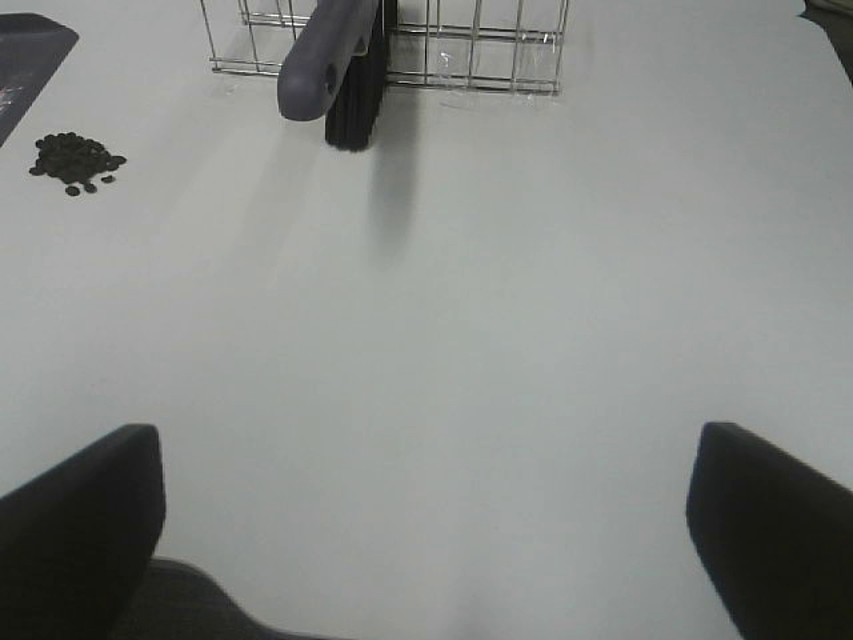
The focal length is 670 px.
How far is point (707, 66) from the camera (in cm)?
59.5
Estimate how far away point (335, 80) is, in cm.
36.7
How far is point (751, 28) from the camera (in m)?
0.63
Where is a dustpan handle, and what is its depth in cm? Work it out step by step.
Pixel: (336, 34)
Edge pixels: (297, 38), (346, 67)
Size in pixels = √((346 − 297)² + (67 − 38)²) = 57 px
Physical size ≈ 3.0 cm
Distance = focal length × physical size / size in pixels = 670 × 3.0 / 57 = 35.3 cm
